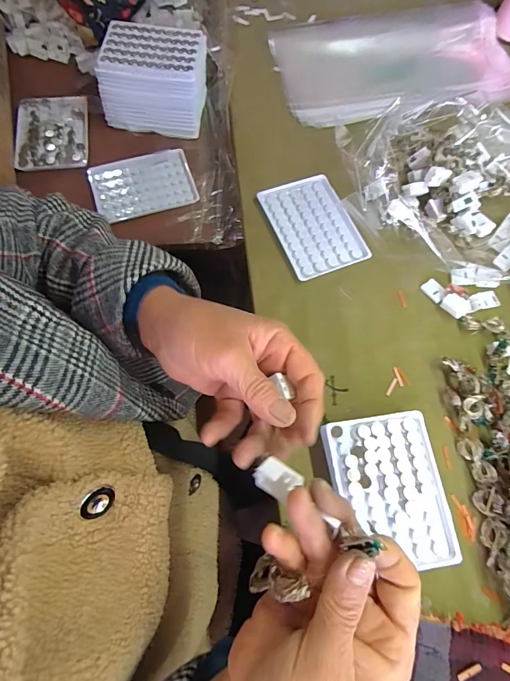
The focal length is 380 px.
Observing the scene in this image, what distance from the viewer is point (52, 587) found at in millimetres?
226

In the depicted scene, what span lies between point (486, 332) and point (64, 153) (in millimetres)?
586

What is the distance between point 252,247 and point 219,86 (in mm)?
280

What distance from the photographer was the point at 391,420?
0.36 metres

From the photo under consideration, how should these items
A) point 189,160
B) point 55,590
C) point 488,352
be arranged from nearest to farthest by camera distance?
point 55,590 < point 488,352 < point 189,160

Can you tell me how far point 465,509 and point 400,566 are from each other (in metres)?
0.21

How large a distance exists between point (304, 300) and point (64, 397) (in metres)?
0.27

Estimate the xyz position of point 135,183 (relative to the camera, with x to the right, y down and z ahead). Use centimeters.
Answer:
(-15.8, -21.0, 52.0)

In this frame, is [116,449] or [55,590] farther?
[116,449]

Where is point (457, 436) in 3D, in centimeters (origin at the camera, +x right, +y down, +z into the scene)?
(20.8, 9.7, 38.2)

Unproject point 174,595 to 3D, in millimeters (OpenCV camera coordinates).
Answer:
(-69, 222, 337)

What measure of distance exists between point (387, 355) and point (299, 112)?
0.35m

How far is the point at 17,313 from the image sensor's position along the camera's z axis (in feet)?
0.77

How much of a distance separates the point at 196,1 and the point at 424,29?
1.225 feet

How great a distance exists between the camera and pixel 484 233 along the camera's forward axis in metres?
0.46

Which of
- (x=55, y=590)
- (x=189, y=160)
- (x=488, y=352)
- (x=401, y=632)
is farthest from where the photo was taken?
(x=189, y=160)

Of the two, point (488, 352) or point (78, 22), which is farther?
point (78, 22)

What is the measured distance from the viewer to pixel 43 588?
0.22 m

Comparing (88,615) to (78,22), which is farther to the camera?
(78,22)

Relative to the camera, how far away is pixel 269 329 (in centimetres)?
25.5

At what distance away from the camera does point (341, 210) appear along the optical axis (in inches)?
18.28

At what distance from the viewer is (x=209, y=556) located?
16.50 inches

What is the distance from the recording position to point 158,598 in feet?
0.88
